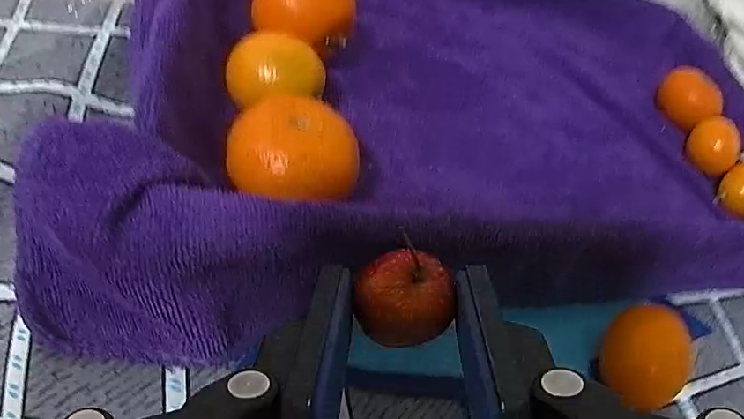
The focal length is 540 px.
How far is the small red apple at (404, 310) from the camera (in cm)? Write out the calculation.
True span ≈ 2.2 cm
Edges: (404, 247), (404, 347)
Apparent span = 347 - 247 = 100 px
Depth = focal length · true span / apparent span = 540 · 2.2 / 100 = 11.9 cm
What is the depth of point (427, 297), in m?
0.11
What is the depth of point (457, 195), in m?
0.20
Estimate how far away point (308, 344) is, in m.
0.09
